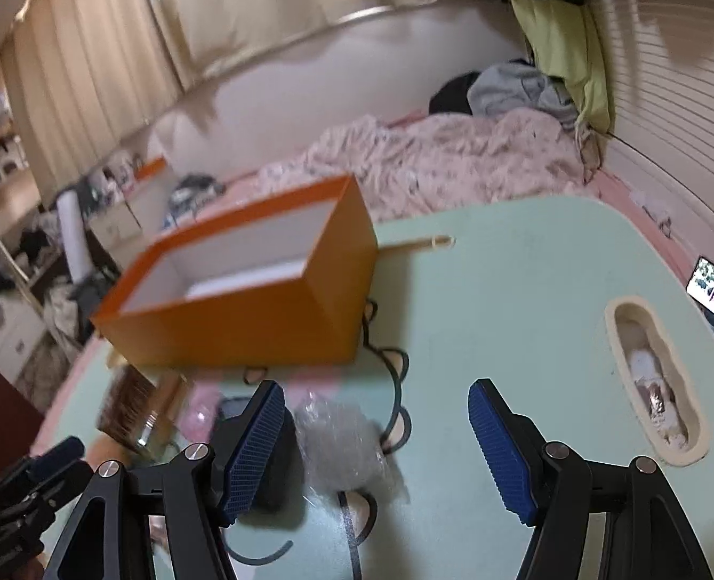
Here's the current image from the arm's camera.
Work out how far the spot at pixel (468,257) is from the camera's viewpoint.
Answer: 9 in
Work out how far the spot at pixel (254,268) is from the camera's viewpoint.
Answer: 12 in
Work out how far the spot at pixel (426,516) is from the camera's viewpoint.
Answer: 4 in
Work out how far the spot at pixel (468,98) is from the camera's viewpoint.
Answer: 41 in
